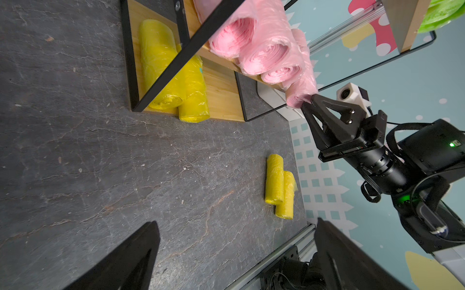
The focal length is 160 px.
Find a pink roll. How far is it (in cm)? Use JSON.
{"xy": [252, 58], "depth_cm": 18.4}
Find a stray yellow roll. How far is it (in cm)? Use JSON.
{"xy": [284, 208], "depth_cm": 45.4}
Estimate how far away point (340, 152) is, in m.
0.244
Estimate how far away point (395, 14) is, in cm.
21.9
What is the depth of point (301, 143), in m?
0.741
